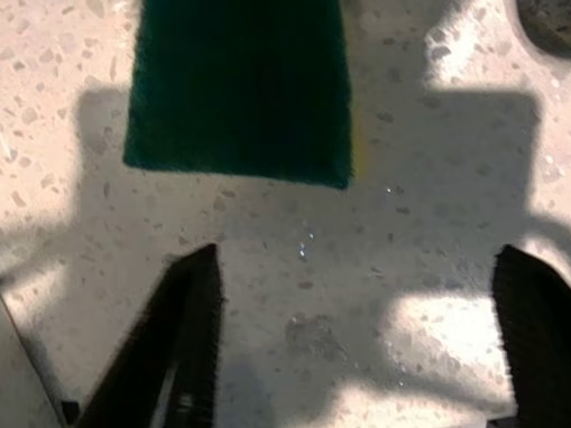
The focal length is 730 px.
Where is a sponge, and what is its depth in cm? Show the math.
Position in the image: (238, 112)
Edges: (141, 21), (343, 40)
Apparent size = √((343 − 141)² + (40 − 21)²) = 203 px
Actual size ≈ 4.6 cm
Depth = focal length × actual size / apparent size = 730 × 4.6 / 203 = 16.5 cm
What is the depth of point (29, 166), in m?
0.202
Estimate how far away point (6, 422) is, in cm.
20.7
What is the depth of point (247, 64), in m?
0.168
